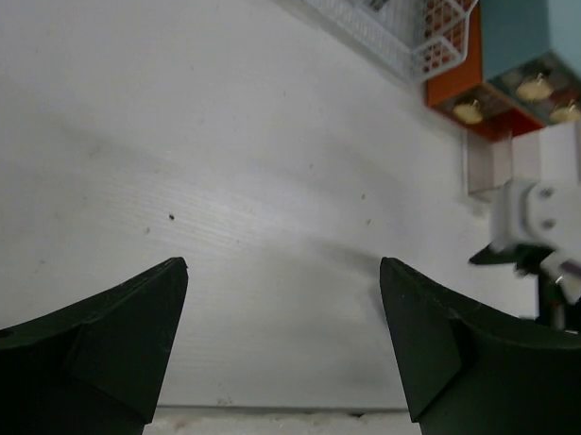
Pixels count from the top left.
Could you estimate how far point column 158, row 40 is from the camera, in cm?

29.2 centimeters

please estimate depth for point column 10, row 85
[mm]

234 millimeters

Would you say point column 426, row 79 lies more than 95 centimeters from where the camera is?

no

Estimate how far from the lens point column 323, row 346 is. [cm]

33.4 centimeters

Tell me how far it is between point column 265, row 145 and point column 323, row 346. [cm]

18.9 centimeters

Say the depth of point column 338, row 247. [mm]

361 millimeters

